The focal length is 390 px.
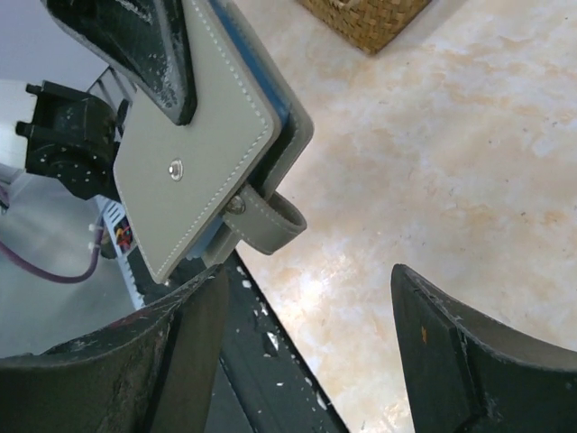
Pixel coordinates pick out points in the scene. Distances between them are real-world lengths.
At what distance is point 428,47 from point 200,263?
30.6cm

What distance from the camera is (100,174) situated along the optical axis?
1.305ft

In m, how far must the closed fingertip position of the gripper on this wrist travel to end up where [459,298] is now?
0.169

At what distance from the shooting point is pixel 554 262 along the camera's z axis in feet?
0.796

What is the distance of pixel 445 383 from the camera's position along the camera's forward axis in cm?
8.5

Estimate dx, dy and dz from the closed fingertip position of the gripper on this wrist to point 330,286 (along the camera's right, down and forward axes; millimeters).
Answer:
(27, 37, 177)

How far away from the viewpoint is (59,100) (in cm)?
37.9

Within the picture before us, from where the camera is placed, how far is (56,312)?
0.509m

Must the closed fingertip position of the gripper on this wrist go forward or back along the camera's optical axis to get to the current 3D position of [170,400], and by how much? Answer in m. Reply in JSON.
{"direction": "back", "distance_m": 0.058}

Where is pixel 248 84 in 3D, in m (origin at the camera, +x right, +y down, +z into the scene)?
(-0.012, -0.039, 0.116)

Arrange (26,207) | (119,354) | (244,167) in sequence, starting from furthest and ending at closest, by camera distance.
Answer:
(26,207)
(244,167)
(119,354)

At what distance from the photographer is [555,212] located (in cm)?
25.2

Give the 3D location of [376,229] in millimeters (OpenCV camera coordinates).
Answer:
(74, 11, 320)

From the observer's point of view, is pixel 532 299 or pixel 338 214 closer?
pixel 532 299

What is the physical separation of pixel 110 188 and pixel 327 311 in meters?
0.260

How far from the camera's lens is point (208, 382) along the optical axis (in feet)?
0.398

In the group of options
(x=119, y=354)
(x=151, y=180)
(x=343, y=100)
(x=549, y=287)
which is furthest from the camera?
(x=343, y=100)

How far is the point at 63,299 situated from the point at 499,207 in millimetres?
508

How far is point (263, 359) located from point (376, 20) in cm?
31.8

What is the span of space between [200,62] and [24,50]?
2.060 ft

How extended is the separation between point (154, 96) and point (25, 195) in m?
0.642

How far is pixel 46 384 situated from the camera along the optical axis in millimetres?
51

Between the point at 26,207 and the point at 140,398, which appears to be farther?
the point at 26,207

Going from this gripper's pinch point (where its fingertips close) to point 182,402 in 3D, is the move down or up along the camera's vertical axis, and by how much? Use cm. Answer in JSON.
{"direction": "down", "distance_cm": 2.5}

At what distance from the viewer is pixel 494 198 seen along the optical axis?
27.7cm

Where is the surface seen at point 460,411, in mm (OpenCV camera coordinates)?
(35, 40, 76)

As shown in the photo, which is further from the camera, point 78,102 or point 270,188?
point 78,102
